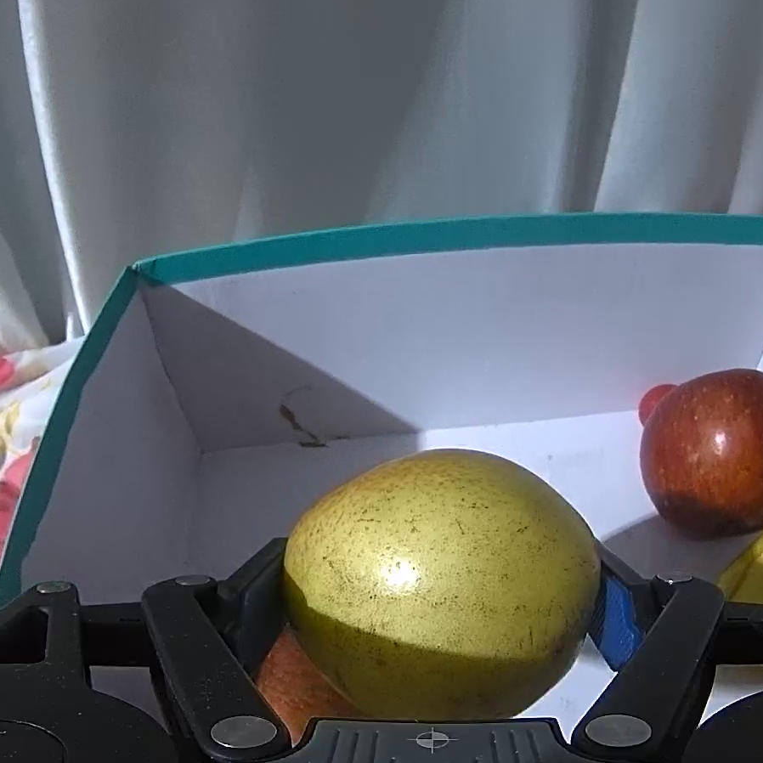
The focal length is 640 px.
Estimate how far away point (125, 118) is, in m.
0.27
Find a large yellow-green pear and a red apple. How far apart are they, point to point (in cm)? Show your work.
Large yellow-green pear: pixel (442, 573), depth ≈ 10.2 cm
Red apple: pixel (726, 454), depth ≈ 20.8 cm
Difference across the image ≈ 10.4 cm
Depth difference = 20.8 − 10.2 = 10.6 cm
Distance = √(difference across the image² + depth difference²) = √(10.4² + 10.6²) = 14.8 cm
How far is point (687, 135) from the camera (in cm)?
38.1
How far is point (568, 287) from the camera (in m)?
0.25
